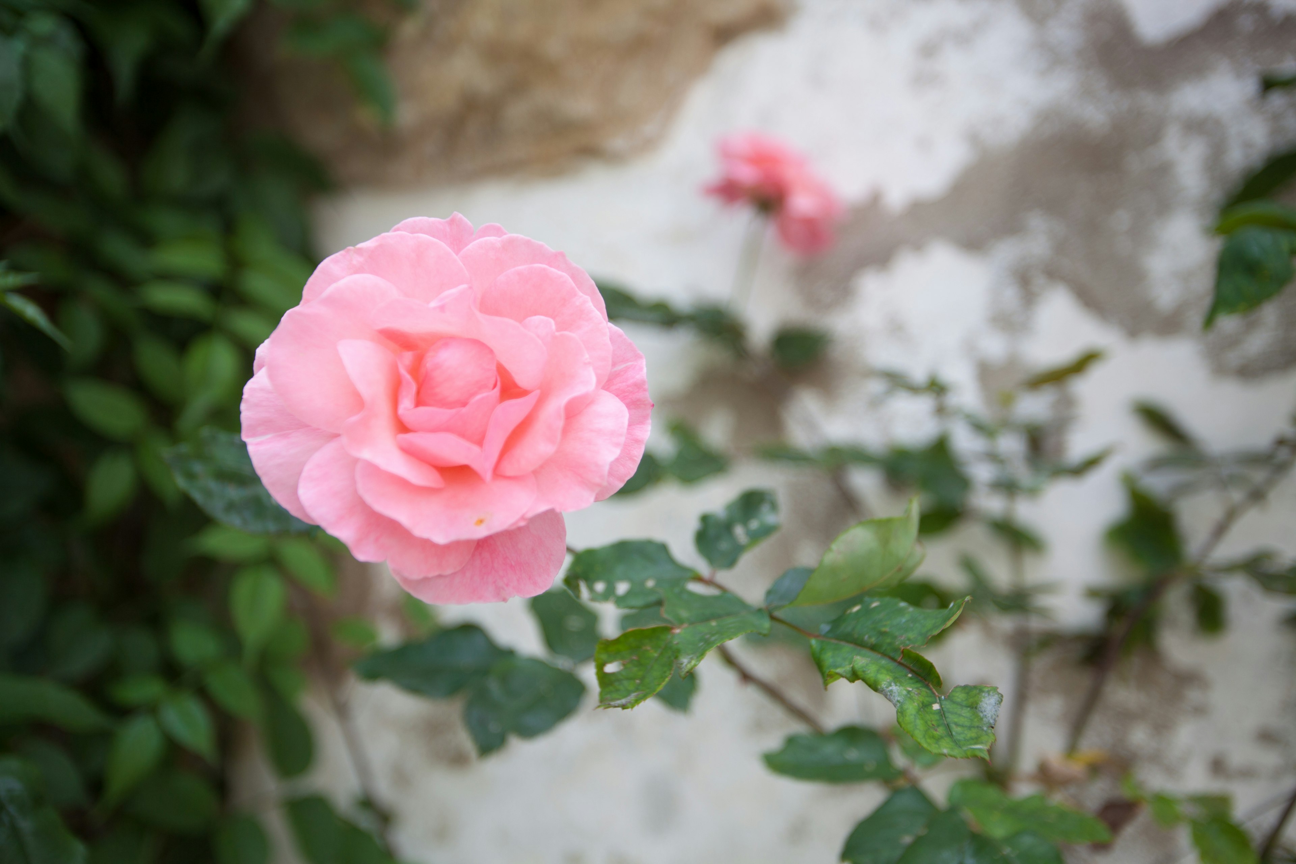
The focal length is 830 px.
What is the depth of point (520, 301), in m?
0.188
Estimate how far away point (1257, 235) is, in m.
0.255
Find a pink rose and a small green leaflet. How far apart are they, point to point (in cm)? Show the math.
Pink rose: at (449, 408), depth ≈ 18.0 cm
Small green leaflet: at (909, 674), depth ≈ 17.7 cm
Difference across the image ≈ 11.3 cm
Depth difference = 18.0 − 17.7 = 0.3 cm
Straight-line distance = √(difference across the image² + depth difference²) = √(11.3² + 0.3²) = 11.3 cm
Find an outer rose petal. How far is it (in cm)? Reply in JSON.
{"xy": [368, 523], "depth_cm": 17.4}
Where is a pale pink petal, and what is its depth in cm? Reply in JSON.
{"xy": [447, 503], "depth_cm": 17.4}
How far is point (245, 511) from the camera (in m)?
0.226
